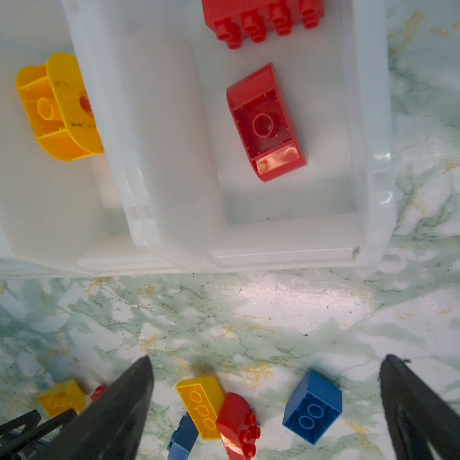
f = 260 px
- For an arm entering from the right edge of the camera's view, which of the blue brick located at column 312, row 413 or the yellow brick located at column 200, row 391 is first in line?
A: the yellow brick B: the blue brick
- B: the blue brick
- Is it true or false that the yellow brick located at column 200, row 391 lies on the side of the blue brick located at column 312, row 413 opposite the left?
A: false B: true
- A: false
